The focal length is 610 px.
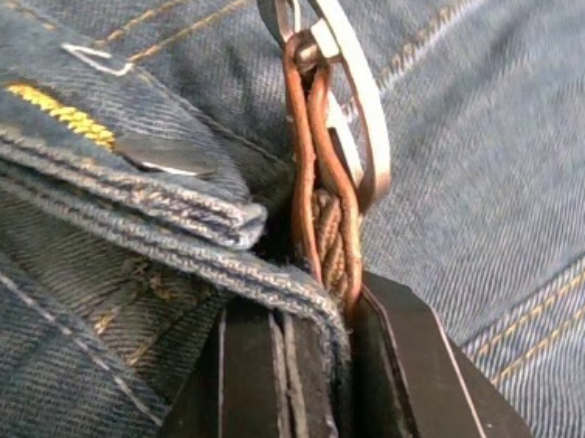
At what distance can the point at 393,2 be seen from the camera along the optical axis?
144mm

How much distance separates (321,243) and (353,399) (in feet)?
0.081

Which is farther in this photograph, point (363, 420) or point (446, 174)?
point (446, 174)

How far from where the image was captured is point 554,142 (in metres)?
0.145

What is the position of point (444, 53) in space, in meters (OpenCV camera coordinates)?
(0.034, -0.037, 0.142)

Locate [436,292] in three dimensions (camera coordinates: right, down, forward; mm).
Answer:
(27, 14, 115)

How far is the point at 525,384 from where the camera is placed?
111 mm

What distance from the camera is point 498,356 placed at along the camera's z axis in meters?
0.113

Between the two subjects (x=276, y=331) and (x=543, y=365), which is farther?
(x=543, y=365)

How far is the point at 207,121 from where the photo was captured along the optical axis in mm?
118

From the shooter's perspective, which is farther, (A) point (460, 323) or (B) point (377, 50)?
(B) point (377, 50)

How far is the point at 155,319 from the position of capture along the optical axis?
0.313 ft

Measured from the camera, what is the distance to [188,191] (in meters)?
0.080

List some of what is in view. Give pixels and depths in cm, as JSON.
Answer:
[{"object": "silver buckle", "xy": [353, 38], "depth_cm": 9.3}]

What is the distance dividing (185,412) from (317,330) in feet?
0.068

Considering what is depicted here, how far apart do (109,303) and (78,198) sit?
0.021 metres

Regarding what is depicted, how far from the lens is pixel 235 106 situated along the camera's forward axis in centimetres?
12.2

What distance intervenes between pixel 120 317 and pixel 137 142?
0.028 metres
